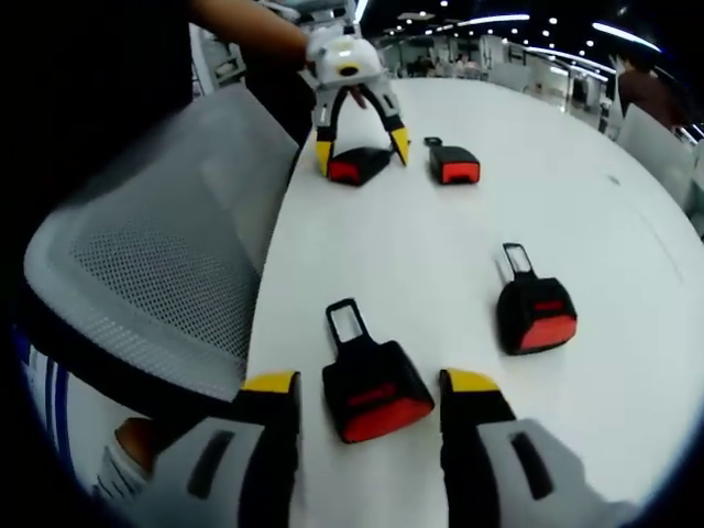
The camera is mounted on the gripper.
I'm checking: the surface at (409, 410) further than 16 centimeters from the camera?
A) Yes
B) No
B
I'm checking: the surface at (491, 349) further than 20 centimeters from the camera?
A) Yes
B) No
B
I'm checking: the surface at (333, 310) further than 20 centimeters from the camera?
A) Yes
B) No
B
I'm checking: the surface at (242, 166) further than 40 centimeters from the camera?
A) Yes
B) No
B
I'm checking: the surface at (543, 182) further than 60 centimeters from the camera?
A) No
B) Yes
A
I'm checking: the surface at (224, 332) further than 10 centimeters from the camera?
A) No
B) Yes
B
